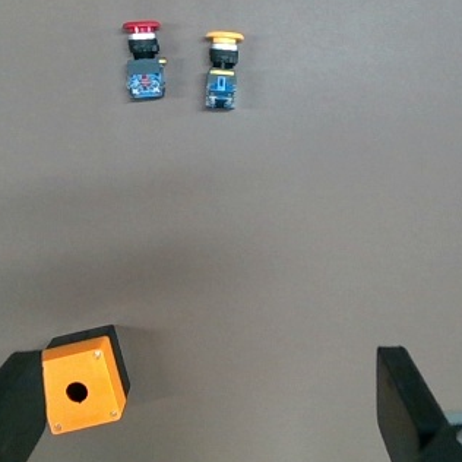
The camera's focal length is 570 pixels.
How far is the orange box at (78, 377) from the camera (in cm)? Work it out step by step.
Physical size ≈ 8.4 cm
Opposite edges: (71, 344), (90, 427)
Size in the image = √((90 - 71)² + (427 - 344)²) = 85 px
Depth = focal length · physical size / size in the image = 570 · 8.4 / 85 = 56.3 cm
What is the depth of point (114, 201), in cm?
60.8
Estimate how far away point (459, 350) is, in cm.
63.8
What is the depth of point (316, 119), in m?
0.605
